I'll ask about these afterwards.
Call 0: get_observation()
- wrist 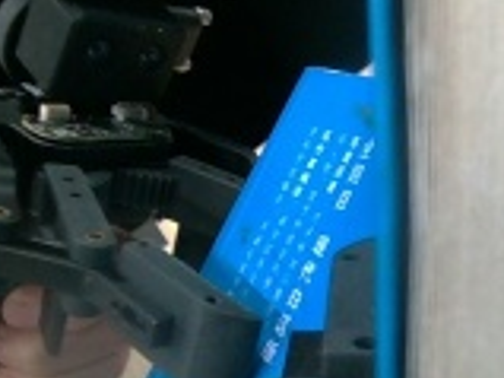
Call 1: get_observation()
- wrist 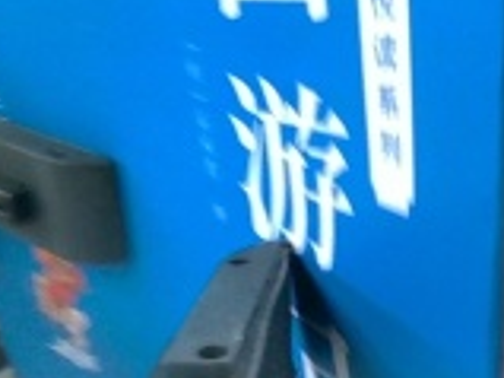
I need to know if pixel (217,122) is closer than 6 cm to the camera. Nope
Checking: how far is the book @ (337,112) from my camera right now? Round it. 9 cm
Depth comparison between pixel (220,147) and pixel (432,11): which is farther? Pixel (220,147)
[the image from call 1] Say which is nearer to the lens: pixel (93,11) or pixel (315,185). Pixel (315,185)
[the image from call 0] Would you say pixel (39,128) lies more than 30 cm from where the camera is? Nope
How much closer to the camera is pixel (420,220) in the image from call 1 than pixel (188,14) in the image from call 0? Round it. 16 cm
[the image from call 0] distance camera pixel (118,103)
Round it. 25 cm
